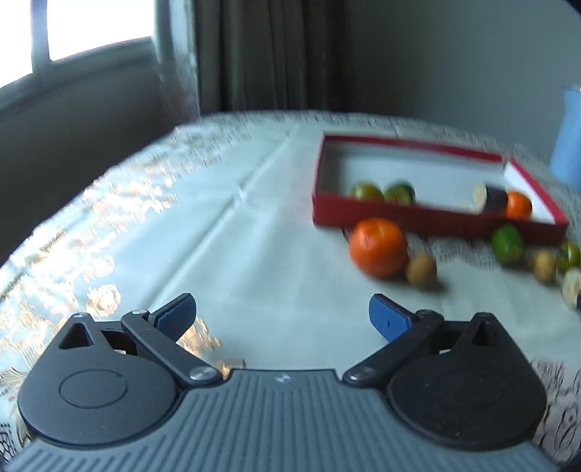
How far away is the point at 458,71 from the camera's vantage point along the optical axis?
0.814 meters

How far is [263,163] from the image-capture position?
0.370 meters

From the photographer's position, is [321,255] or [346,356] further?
[321,255]

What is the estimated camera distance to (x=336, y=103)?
3.994 ft

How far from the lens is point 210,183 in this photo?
32.9cm

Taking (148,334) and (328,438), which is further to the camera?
(148,334)

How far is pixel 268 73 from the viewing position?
792mm

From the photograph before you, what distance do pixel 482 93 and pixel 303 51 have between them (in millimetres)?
761

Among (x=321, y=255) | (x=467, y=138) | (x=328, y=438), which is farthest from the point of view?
(x=467, y=138)

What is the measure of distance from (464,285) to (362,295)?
0.289 feet

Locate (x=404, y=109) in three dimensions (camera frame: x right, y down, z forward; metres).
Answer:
(0.557, -0.558, 1.071)

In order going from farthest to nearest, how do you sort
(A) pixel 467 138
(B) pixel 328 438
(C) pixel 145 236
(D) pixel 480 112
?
(D) pixel 480 112, (A) pixel 467 138, (C) pixel 145 236, (B) pixel 328 438

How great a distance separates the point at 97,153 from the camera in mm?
650

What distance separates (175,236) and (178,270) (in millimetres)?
49

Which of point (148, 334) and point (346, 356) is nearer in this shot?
point (148, 334)

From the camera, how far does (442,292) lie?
0.175 metres

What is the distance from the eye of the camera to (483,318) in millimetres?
78

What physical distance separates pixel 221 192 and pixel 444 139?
460 millimetres

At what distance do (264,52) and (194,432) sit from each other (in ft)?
3.065

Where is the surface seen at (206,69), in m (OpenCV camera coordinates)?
(-0.212, -0.448, 0.635)

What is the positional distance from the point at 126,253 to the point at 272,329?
158 mm

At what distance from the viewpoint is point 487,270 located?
0.187 meters

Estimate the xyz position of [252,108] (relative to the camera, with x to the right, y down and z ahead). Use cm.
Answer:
(-9.7, -39.2, 80.1)
